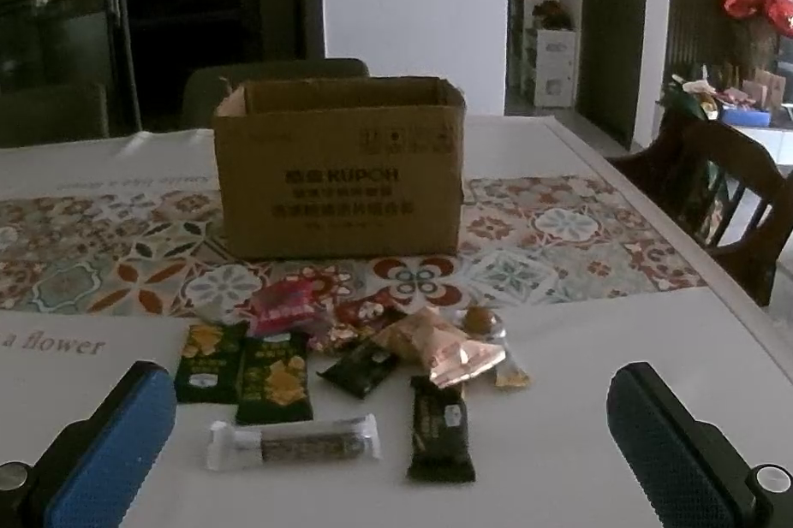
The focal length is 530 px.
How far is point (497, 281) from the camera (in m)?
0.483
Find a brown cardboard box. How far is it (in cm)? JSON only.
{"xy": [324, 164], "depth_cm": 47.5}
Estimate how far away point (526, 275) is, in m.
0.492
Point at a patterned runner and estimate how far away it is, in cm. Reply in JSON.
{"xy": [566, 238], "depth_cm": 55.2}
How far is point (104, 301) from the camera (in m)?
0.452
